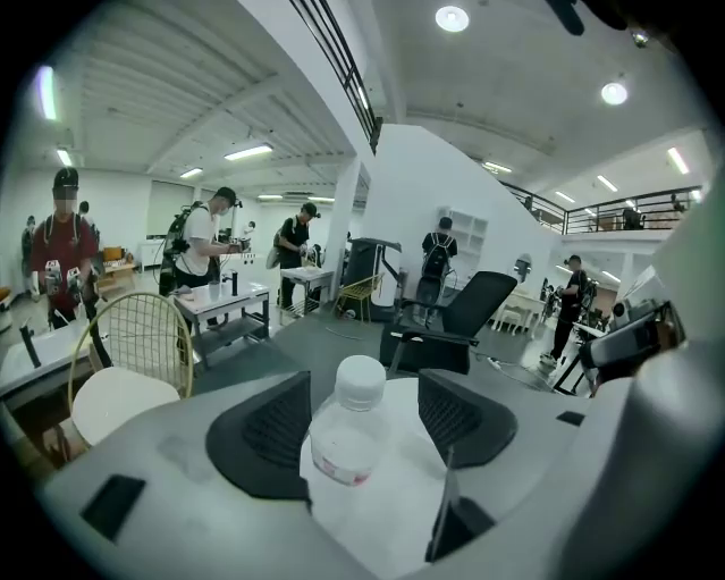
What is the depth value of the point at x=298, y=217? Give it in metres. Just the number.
2.210
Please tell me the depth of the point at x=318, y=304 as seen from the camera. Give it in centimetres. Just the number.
279.7
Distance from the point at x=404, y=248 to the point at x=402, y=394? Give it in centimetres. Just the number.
306.8
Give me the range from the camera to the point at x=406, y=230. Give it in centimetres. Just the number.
307.9
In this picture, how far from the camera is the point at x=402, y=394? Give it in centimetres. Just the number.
35.8
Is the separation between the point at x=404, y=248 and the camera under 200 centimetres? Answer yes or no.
no
